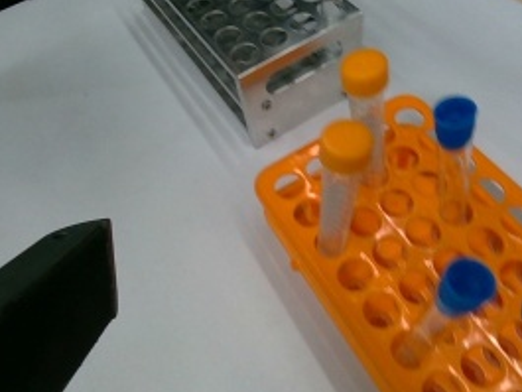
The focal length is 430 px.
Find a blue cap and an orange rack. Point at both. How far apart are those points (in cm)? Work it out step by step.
Blue cap: pixel (454, 113), depth: about 16.8 cm
Orange rack: pixel (495, 385), depth: about 18.9 cm
Offset in the image plane: about 12.0 cm
Depth offset = 18.9 - 16.8 = 2.1 cm
Total distance = sqrt(offset in the image plane^2 + depth offset^2) = sqrt(12.0^2 + 2.1^2) = 12.2 cm
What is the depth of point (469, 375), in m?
0.20
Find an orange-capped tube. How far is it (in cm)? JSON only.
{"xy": [347, 136], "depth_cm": 16.6}
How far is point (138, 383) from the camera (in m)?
0.26
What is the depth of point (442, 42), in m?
0.37
